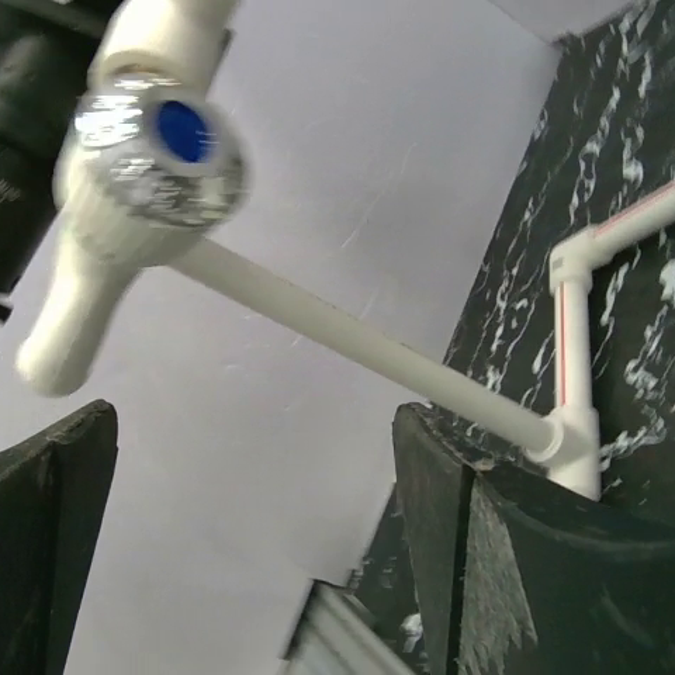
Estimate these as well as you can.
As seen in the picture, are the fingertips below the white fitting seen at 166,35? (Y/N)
Y
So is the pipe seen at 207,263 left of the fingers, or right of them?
Left
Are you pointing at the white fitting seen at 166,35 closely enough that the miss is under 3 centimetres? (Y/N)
N
